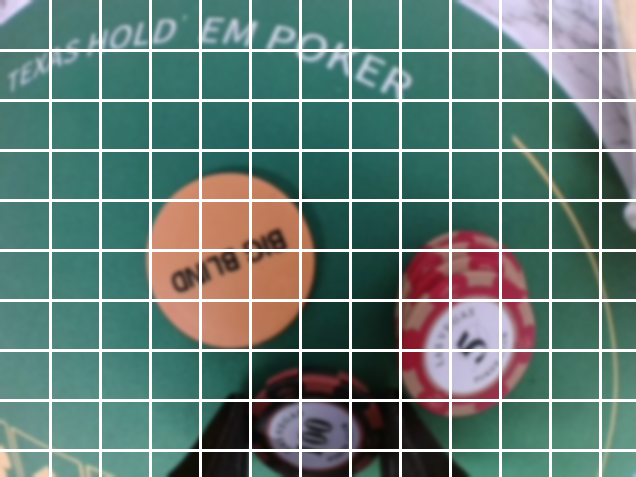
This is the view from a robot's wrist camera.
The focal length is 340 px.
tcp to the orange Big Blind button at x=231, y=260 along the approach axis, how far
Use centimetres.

about 1.8 centimeters

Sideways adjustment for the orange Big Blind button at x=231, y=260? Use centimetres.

2.3 centimeters to the left

